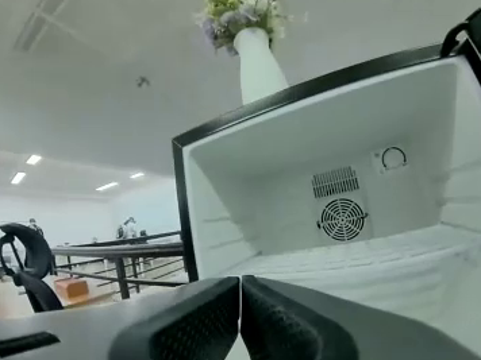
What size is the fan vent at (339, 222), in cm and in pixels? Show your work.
True size ≈ 7.7 cm
Edge pixels: (328, 234), (357, 205)
Apparent size = √((357 - 328)² + (234 - 205)²) = 41 px
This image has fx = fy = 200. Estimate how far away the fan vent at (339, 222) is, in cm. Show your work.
Distance from the camera = focal length · true size / apparent size = 200 · 7.7 / 41 = 37.6 cm
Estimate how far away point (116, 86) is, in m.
2.46
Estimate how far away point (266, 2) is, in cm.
34.0
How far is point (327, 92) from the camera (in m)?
0.20
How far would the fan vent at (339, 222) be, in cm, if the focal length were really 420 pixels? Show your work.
Distance from the camera = focal length · true size / apparent size = 420 · 7.7 / 41 = 78.9 cm
